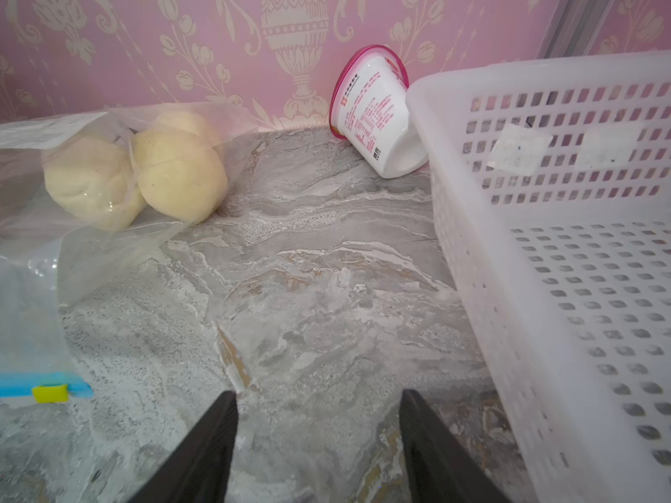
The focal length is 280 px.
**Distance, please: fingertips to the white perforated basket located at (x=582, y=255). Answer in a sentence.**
The Euclidean distance from the gripper fingertips to the white perforated basket is 9.1 in.

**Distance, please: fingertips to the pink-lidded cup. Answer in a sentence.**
The Euclidean distance from the gripper fingertips to the pink-lidded cup is 10.2 in.

